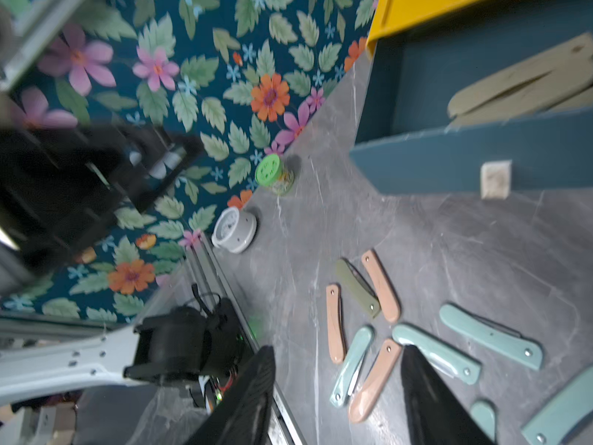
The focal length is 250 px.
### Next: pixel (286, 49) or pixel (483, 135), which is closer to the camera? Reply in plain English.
The closer one is pixel (483, 135).

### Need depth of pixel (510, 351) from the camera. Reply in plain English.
That's 22.6 cm.

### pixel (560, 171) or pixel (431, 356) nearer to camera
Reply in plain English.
Pixel (560, 171) is the nearer one.

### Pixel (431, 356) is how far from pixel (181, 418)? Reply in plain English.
I'd say 44.0 cm.

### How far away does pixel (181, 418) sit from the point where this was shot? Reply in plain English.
The camera is 47.2 cm from pixel (181, 418).

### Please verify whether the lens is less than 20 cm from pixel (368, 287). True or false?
false

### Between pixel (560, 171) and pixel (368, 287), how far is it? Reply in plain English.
Estimated: 25.8 cm.

